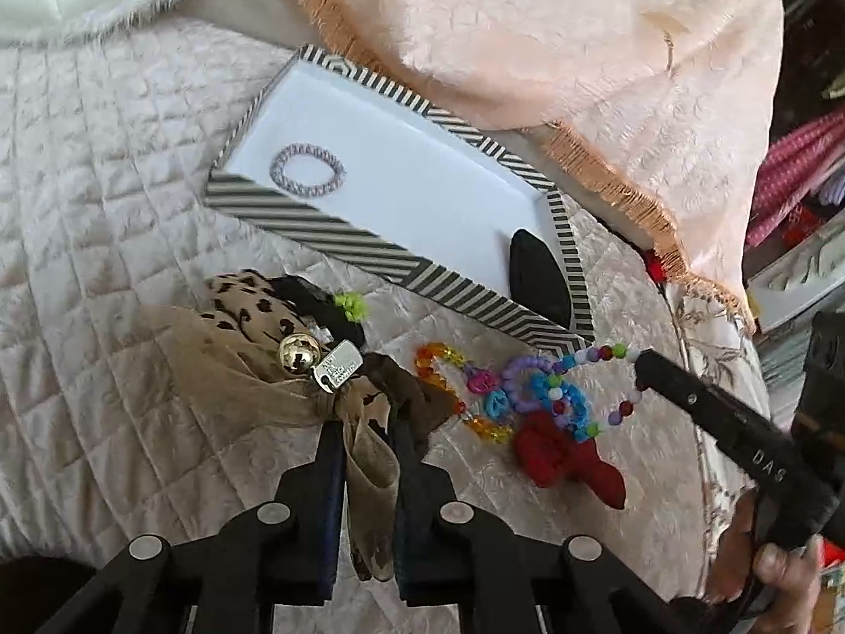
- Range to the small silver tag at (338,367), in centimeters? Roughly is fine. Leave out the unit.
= 12
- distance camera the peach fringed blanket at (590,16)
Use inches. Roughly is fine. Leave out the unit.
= 14
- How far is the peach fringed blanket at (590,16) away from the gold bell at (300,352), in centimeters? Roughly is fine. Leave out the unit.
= 54
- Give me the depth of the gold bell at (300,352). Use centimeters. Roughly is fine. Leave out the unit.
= 12
